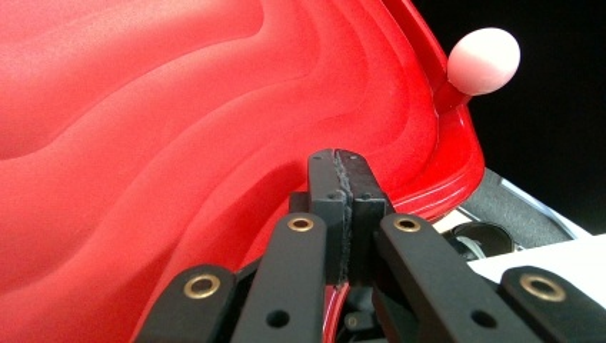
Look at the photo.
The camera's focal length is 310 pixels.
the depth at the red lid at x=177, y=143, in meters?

around 0.091 m

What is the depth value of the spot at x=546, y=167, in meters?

around 1.209 m

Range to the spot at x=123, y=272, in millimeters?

around 75 mm

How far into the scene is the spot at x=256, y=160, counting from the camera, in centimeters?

around 10.5 cm

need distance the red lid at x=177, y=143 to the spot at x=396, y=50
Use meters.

around 0.128 m

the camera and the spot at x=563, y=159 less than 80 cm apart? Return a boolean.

false

